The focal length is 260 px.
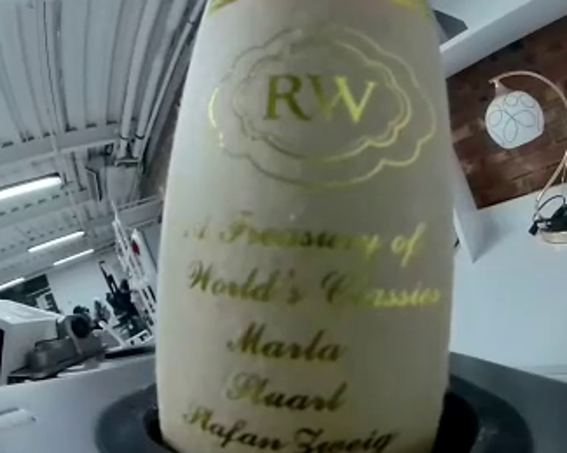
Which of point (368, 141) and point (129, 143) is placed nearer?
point (368, 141)

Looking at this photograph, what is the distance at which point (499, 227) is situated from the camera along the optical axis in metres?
0.63

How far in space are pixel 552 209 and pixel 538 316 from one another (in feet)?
1.23

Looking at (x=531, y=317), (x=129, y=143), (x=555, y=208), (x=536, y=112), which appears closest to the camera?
(x=531, y=317)

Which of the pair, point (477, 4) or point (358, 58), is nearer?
point (358, 58)

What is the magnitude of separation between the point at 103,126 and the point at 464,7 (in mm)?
3513

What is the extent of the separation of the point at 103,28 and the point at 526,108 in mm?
2561

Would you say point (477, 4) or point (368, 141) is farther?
point (477, 4)

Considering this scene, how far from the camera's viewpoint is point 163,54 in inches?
65.33

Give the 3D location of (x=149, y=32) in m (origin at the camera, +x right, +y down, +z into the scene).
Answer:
(-0.913, -1.247, 1.390)

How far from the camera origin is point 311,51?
0.05 meters

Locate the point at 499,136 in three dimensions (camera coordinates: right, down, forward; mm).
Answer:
(488, -199, 461)

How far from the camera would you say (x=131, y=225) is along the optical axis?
9.642ft

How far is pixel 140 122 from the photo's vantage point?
241.5 centimetres

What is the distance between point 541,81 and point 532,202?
373mm

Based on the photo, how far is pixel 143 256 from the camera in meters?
2.43

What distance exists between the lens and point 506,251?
1.737ft

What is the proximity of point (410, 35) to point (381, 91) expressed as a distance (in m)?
0.02

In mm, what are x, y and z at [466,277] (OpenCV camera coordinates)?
(432, 130, 539)

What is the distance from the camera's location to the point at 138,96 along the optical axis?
2110 mm

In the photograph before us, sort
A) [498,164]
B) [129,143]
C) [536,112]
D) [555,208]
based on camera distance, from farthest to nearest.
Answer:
[129,143], [498,164], [555,208], [536,112]

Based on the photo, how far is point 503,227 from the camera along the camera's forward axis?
24.45 inches

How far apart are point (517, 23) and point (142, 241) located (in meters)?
2.82
